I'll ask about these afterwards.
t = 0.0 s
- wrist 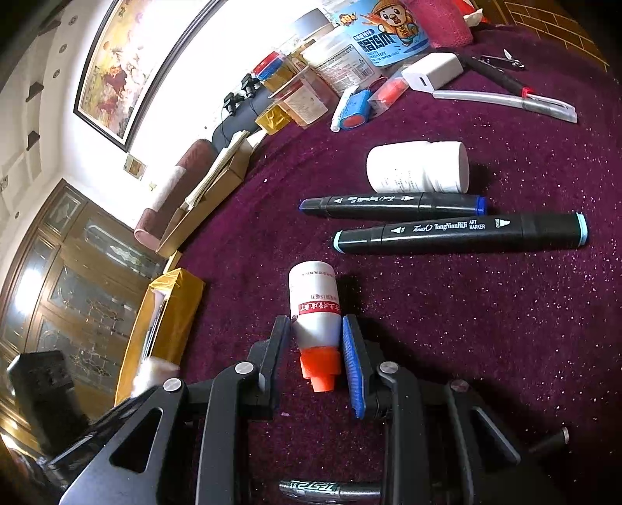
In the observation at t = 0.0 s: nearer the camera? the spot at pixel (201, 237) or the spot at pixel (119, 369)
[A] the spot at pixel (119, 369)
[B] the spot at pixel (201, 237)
[B] the spot at pixel (201, 237)
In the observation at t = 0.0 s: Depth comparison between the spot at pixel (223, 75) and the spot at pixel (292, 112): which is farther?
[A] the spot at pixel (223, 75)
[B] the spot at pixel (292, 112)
[A] the spot at pixel (223, 75)
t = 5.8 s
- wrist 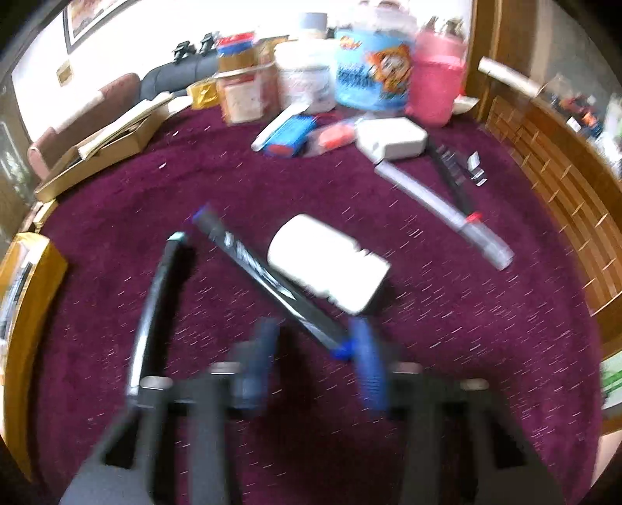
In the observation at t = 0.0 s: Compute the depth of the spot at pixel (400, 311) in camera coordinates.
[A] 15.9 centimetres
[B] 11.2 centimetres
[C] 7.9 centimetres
[B] 11.2 centimetres
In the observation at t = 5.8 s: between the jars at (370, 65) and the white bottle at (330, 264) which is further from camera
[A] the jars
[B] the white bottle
[A] the jars
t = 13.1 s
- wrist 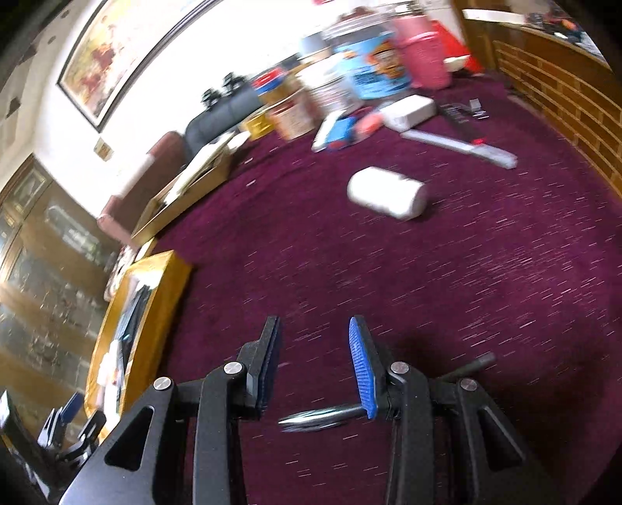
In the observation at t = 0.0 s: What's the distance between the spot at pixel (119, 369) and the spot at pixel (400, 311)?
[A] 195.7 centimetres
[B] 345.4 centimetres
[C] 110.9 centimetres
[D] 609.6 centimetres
[B] 345.4 centimetres
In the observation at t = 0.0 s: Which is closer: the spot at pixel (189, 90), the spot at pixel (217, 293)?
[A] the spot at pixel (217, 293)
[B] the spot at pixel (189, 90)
[A] the spot at pixel (217, 293)
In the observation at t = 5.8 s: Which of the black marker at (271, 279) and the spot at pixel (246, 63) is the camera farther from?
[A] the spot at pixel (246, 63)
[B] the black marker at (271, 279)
[A] the spot at pixel (246, 63)
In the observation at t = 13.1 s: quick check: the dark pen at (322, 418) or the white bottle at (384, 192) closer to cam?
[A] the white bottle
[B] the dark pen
[B] the dark pen
